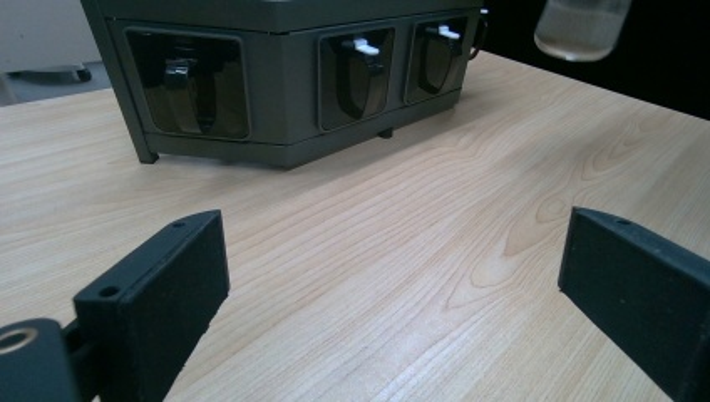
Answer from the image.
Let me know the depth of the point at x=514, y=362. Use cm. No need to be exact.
Looks like 23 cm.
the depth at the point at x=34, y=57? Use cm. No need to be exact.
130 cm from the camera.
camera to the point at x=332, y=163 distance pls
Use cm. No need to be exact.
About 41 cm.
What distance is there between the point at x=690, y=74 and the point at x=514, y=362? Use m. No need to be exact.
It comes to 0.77 m.
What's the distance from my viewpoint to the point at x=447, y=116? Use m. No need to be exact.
0.53 m, roughly.
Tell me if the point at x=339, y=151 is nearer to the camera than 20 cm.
nope
